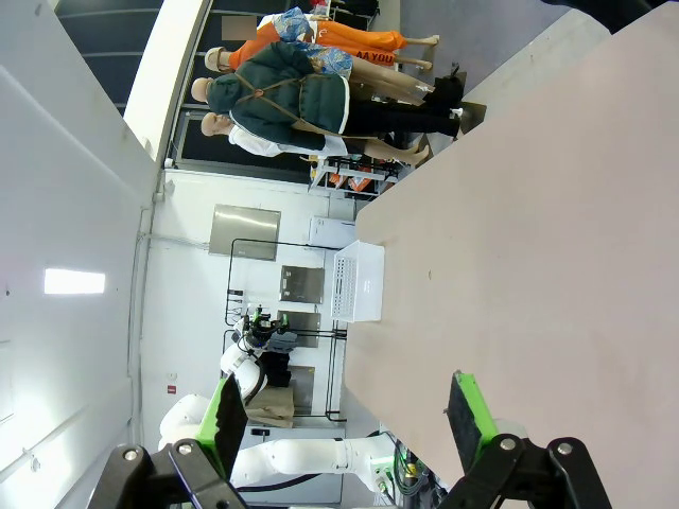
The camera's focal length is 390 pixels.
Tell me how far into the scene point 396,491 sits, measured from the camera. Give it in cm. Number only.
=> 96.8
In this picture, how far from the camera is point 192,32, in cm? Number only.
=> 378.1
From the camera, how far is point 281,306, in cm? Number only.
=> 422.0
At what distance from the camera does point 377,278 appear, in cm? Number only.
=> 97.0
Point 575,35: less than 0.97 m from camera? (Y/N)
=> N
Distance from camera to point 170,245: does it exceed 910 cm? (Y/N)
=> N
